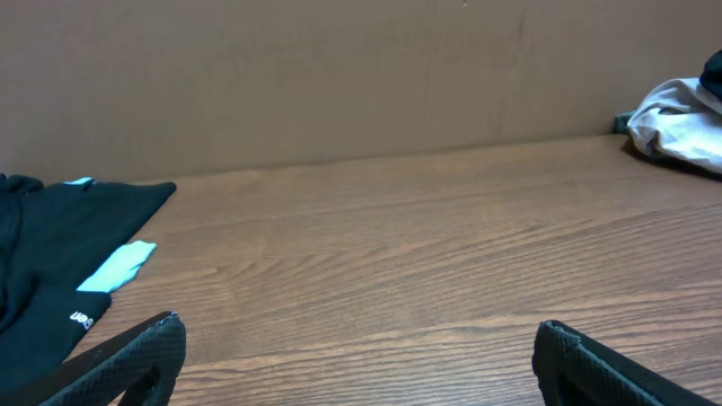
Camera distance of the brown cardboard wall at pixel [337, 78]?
About 21.9 inches.
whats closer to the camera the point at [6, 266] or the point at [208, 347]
The point at [208, 347].
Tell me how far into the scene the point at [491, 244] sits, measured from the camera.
About 16.2 inches.
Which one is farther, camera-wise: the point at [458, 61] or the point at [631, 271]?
The point at [458, 61].
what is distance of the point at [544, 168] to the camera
About 22.7 inches.
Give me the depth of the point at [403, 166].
About 23.7 inches.
